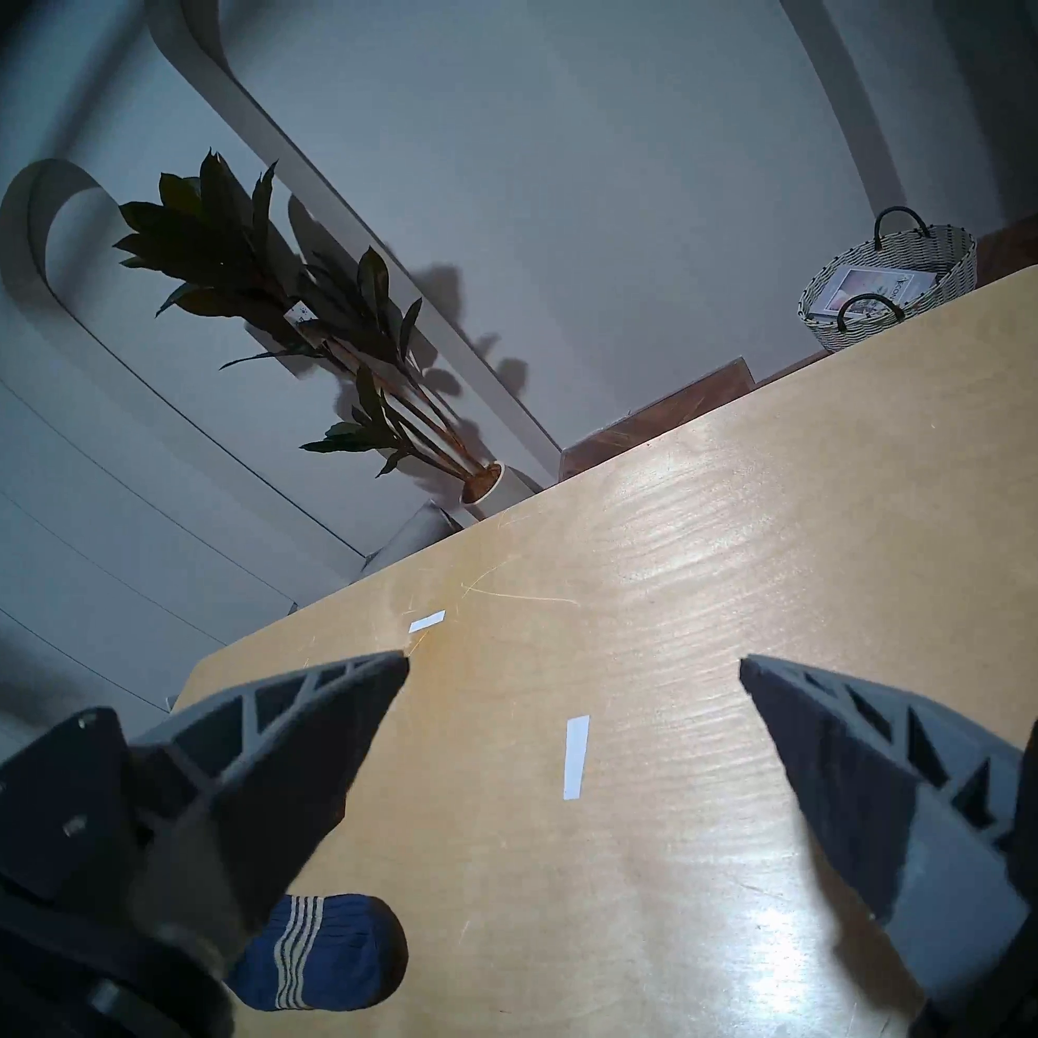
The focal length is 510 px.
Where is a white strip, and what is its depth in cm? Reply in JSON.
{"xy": [578, 730], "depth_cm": 27.8}
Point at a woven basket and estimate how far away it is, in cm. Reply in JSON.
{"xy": [940, 250], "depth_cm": 102.0}
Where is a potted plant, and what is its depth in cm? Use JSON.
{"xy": [327, 315], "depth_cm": 143.5}
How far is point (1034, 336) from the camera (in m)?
0.245
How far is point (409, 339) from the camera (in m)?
1.571
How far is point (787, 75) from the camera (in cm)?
104.6
